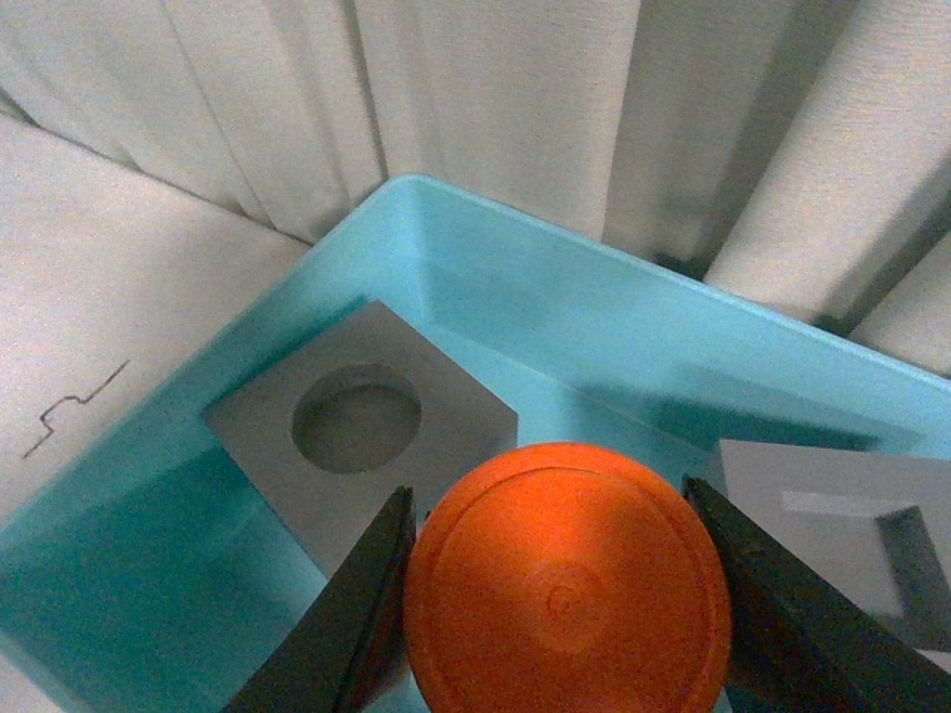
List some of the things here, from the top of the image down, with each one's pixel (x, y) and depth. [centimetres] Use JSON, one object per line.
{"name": "white curtain", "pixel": [791, 156], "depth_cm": 19.3}
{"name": "blue plastic bin", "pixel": [862, 397], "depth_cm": 23.1}
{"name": "gray block with hole", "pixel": [369, 407], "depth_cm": 23.3}
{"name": "gray block with hole", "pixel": [877, 526], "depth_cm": 20.0}

